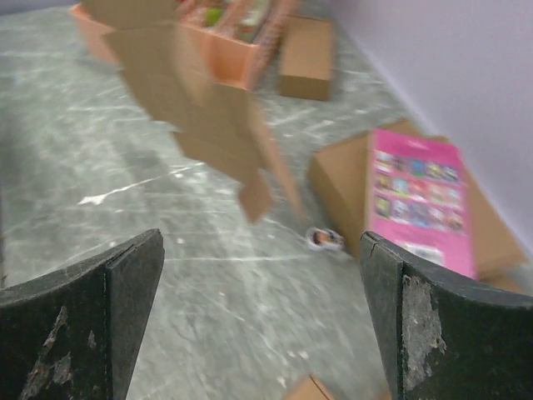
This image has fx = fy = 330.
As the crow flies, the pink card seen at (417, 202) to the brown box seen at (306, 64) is 335 millimeters.
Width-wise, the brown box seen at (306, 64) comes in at 95 millimeters.
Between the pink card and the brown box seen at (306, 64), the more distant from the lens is the brown box.
